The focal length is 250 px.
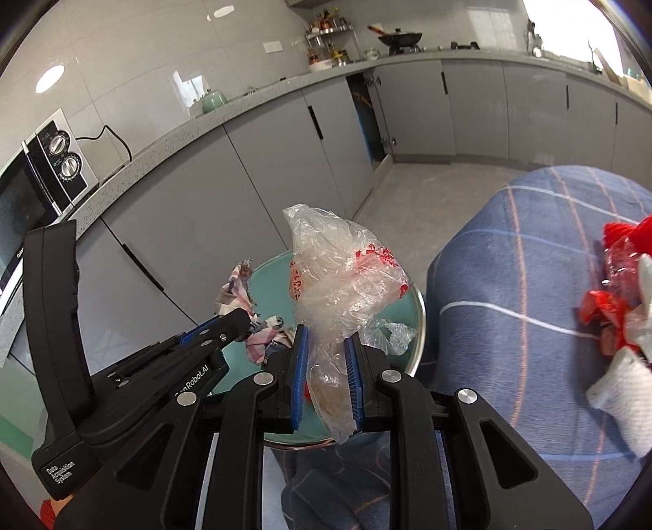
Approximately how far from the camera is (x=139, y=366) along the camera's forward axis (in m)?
0.125

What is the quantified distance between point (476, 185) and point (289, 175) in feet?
3.695

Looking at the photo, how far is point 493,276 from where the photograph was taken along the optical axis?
0.163 meters

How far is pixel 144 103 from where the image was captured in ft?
2.392

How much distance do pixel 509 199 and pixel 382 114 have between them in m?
1.550

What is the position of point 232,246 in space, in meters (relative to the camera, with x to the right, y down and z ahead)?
(-0.253, -0.060, 0.678)

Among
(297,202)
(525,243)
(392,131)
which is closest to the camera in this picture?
(525,243)

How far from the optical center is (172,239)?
20.35 inches

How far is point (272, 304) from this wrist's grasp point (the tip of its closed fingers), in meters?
0.201

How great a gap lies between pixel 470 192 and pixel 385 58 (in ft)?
3.183

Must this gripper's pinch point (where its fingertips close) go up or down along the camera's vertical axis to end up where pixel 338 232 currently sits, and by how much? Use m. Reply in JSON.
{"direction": "up", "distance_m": 0.056}

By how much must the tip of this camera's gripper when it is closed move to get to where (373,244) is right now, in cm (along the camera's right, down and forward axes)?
(2.7, -4.9, 0.9)

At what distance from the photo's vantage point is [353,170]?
1.167m

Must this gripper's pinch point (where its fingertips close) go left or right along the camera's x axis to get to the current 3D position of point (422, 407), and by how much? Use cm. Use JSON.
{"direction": "right", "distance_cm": 2.7}

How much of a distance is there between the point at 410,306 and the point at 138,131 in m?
1.221

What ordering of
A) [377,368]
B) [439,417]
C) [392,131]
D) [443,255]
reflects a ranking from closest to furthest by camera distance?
[439,417] → [377,368] → [443,255] → [392,131]

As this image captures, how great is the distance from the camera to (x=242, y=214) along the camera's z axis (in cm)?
68.6

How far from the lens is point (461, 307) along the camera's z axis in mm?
156

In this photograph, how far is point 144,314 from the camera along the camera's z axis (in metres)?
0.476

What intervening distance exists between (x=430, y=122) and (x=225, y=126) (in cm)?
132.2

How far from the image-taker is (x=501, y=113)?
1005 millimetres

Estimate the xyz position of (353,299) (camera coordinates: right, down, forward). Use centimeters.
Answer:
(1.4, 1.5, 11.9)

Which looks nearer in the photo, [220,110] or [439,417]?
[439,417]

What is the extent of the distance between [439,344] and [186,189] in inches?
23.56

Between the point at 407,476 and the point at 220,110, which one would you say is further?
the point at 220,110

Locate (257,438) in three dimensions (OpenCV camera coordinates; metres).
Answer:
(-0.017, 0.045, 0.054)

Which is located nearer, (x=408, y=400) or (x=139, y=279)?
(x=408, y=400)
